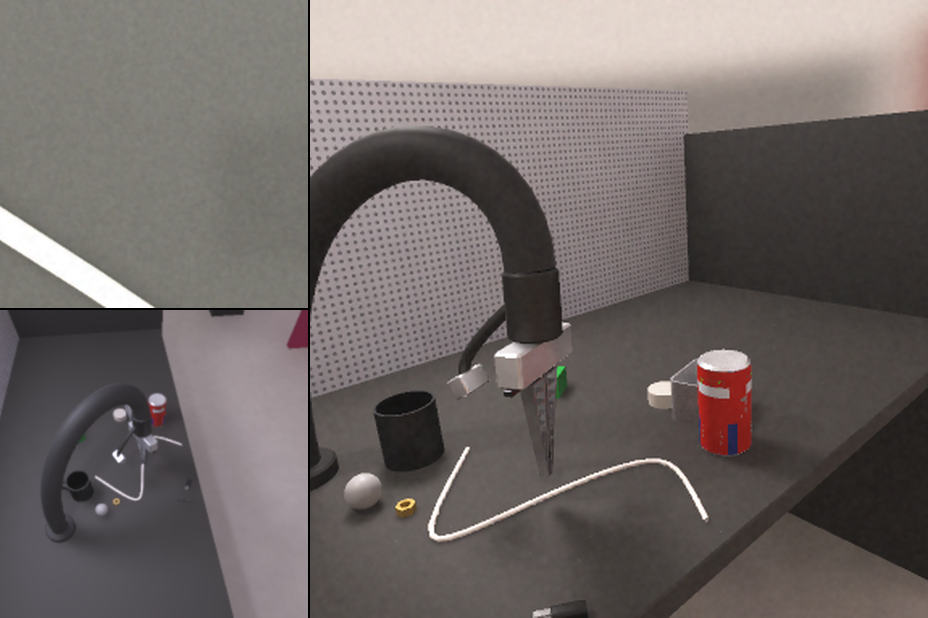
How far away from the viewer does pixel 281,97 sit? It's 5.3in away.
Would you say pixel 285,190 sits under 7.9in away from the camera? Write 1 for yes and 0 for no. 1
depth from camera for pixel 74,48 Somewhere near 5.0in.
Find the distance between pixel 285,190 and pixel 7,37. Approximately 2.4in.
What is the distance between the camera and pixel 7,37? 5.0in.
What is the distance between the camera and pixel 291,98? Depth: 5.4in.
What's the 3D distance pixel 281,97 to pixel 74,48? Straight line: 1.6in.
